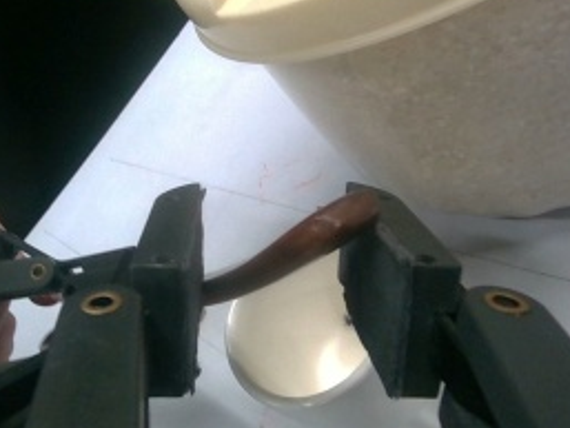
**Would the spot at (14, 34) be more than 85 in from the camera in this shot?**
no

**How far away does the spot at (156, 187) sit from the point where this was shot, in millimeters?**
about 394 mm

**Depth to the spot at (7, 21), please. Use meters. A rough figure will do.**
about 0.93 m

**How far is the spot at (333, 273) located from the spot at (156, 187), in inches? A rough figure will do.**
about 9 in

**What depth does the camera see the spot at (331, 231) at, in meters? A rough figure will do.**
about 0.09 m

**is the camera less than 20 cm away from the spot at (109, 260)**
yes

